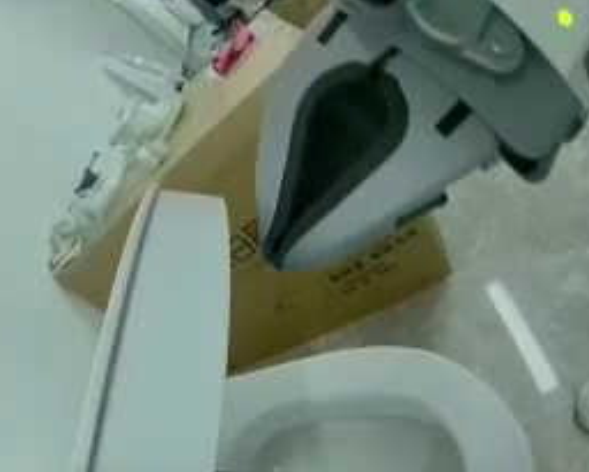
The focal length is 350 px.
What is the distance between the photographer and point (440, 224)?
1.052m

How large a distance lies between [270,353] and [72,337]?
1.889 feet

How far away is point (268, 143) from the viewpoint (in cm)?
17.5

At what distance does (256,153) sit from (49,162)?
0.806 metres

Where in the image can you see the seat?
[498,434]

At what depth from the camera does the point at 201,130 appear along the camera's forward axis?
65.2cm

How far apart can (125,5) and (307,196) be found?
181.53 inches

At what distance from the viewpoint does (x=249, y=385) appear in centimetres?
45.2

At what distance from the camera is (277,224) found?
0.166m

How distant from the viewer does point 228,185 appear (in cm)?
67.8

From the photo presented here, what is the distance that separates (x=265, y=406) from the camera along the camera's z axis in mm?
434

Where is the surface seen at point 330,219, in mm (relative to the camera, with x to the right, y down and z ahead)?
(15, -7, 156)

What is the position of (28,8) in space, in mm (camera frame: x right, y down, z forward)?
(-1401, -1514, 1584)

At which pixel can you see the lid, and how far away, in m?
(162, 367), 0.092 m

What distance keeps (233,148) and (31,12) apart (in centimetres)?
202.9

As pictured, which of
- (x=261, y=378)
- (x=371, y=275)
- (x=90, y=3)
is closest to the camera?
(x=261, y=378)

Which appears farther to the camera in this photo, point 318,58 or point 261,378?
point 261,378

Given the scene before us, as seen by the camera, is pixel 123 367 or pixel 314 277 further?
pixel 314 277

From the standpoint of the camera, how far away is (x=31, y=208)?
803mm
